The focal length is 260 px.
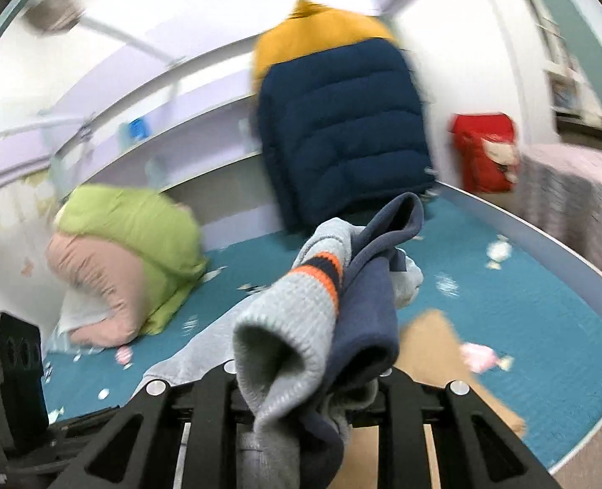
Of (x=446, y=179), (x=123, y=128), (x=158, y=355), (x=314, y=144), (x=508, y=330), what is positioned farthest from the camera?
(x=446, y=179)

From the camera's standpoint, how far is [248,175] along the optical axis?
1167 mm

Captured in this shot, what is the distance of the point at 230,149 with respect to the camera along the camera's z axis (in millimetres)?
1065

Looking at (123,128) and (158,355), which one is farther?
(123,128)

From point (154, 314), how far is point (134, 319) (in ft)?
0.26

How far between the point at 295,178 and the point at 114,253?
2.136 ft

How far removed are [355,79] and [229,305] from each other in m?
0.84

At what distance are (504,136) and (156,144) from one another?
5.733 ft

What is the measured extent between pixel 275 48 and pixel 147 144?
744 millimetres

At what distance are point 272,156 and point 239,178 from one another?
422 mm

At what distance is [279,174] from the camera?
0.83 meters

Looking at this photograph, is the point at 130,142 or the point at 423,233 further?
the point at 130,142

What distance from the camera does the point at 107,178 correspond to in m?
1.03

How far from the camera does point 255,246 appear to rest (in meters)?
1.16

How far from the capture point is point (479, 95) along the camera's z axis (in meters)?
1.03

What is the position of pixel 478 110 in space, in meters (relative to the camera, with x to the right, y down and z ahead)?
(0.998, -0.776, 1.065)

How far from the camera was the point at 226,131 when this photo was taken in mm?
1030

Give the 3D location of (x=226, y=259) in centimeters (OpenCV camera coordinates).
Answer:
(-33.2, 6.6, 111.7)

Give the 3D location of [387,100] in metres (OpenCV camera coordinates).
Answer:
(0.277, -0.469, 0.711)

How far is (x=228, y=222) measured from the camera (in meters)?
1.25

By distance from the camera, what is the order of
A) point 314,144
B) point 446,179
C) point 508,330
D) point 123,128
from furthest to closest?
1. point 446,179
2. point 123,128
3. point 314,144
4. point 508,330

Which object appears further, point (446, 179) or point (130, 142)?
point (446, 179)

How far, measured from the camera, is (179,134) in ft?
3.33
